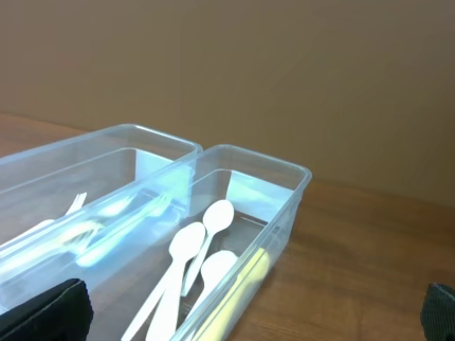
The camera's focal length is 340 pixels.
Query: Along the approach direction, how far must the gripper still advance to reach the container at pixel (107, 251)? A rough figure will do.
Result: It's 0.21 m.
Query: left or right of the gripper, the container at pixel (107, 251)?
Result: From what I can see, left.
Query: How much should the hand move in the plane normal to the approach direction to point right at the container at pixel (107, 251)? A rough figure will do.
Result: Move the gripper 0.15 m left and 0.15 m down.
